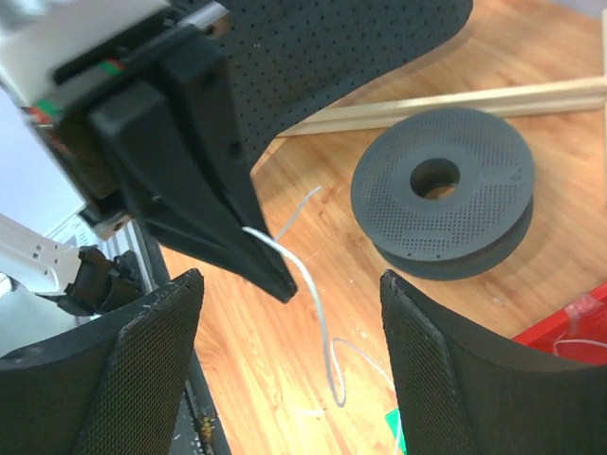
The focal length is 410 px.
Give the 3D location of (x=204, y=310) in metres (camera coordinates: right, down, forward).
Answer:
(-0.146, 0.122, 0.602)

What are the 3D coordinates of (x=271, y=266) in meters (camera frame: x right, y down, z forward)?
(-0.015, 0.018, 0.190)

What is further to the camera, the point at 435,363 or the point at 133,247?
the point at 133,247

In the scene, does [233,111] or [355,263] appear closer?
[233,111]

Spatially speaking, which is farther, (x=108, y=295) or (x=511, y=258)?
(x=108, y=295)

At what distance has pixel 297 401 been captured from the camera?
481 mm

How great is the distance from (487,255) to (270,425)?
0.314 meters

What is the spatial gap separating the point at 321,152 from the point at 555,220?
33.6 cm

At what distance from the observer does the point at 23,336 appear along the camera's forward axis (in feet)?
2.466

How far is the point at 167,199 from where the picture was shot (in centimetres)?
15.0

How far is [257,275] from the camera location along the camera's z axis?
19.4 centimetres

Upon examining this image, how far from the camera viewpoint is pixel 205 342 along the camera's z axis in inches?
22.59

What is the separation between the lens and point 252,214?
7.02 inches

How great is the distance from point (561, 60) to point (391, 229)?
13.25 inches

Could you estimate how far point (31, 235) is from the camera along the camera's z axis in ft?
1.566

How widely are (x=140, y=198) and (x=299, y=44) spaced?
1.364 feet

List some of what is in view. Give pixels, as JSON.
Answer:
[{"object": "cable", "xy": [320, 312]}]

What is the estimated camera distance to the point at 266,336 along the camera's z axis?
0.538 meters
